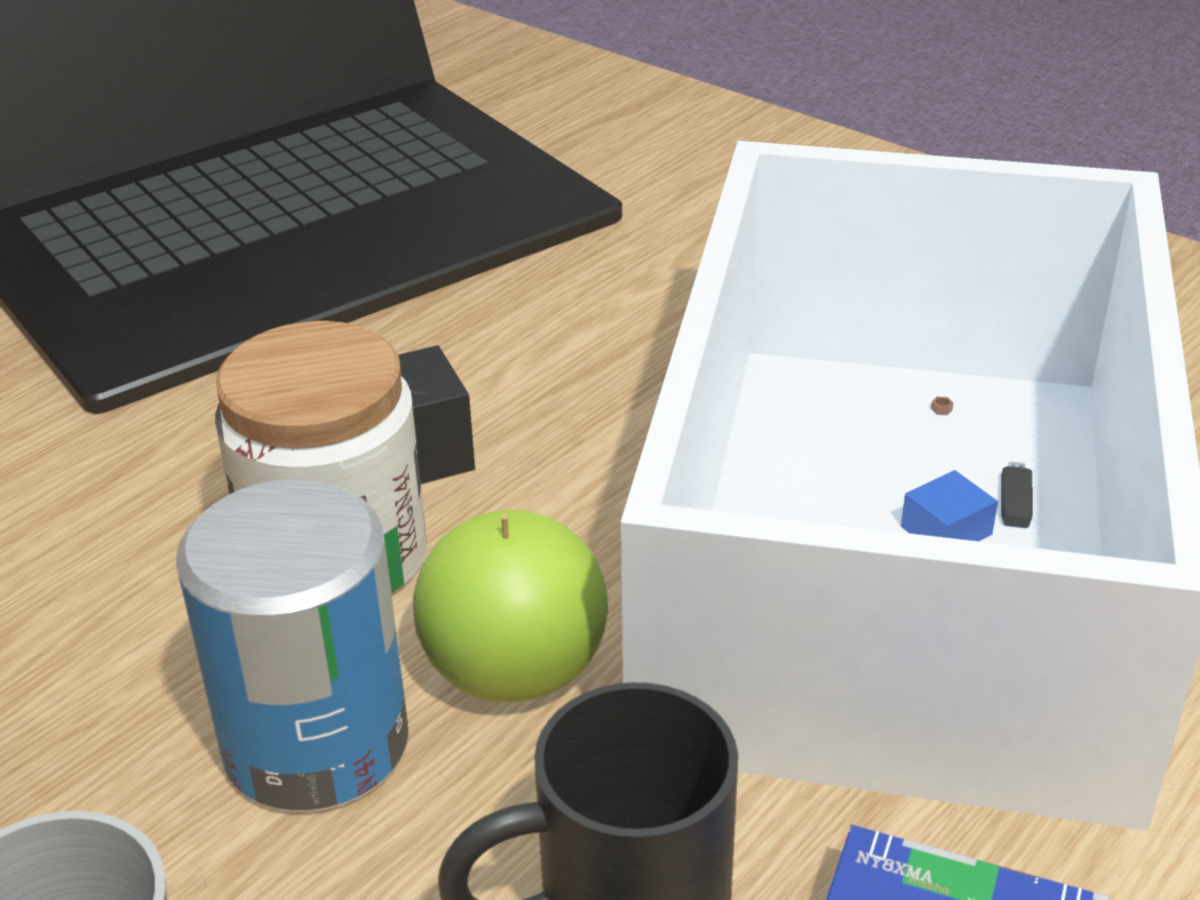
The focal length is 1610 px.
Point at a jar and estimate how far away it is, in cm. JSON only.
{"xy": [326, 424], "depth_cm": 64.6}
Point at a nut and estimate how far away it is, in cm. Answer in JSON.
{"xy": [942, 405], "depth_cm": 81.7}
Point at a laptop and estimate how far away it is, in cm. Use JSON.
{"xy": [243, 180], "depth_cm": 100.5}
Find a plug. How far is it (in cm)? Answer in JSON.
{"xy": [1016, 495], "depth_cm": 74.8}
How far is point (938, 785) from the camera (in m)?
0.613
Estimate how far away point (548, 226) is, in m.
0.954
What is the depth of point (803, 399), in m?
0.825
